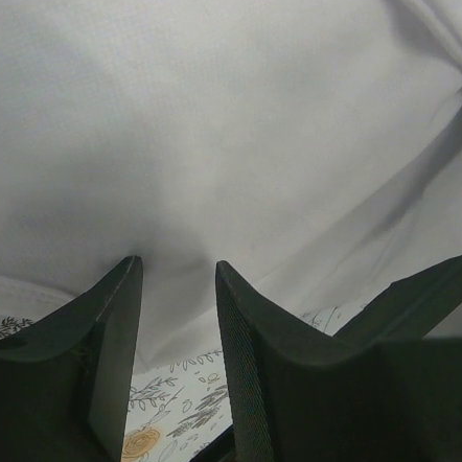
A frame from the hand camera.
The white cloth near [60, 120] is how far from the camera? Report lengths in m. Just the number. 0.111
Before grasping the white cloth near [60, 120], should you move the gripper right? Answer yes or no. no
